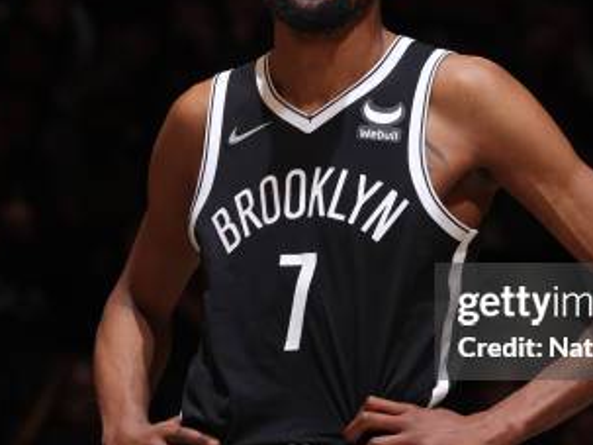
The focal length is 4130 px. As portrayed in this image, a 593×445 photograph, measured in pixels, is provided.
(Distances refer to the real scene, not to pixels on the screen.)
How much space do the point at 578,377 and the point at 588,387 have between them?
1.1 inches

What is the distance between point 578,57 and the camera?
70.5 feet

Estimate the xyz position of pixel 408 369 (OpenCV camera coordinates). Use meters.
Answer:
(0.22, 0.29, 8.07)

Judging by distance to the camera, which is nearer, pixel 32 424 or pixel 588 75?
pixel 32 424

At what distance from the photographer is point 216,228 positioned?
838 centimetres

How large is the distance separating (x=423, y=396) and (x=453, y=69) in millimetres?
694

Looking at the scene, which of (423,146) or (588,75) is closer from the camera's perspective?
(423,146)

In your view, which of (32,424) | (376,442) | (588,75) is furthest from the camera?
(588,75)

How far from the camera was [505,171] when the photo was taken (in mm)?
8229

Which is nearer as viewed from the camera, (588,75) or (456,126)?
(456,126)

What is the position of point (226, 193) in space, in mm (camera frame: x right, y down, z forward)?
(-144, -60, 8423)

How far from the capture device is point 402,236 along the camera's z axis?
8.14 metres

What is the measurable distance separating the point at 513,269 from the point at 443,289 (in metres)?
1.47

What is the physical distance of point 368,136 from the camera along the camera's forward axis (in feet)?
27.3

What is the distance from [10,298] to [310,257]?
8635mm

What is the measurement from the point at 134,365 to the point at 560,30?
12125 mm

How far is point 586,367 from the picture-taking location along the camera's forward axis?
8070 mm

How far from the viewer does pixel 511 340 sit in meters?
9.01

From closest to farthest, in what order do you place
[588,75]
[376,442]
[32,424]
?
[376,442]
[32,424]
[588,75]

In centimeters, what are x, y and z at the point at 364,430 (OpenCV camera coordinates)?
(13, 40, 788)

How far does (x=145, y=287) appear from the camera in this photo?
29.3 feet

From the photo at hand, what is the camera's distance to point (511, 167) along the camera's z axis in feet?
26.9

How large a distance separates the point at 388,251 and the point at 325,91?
488 mm
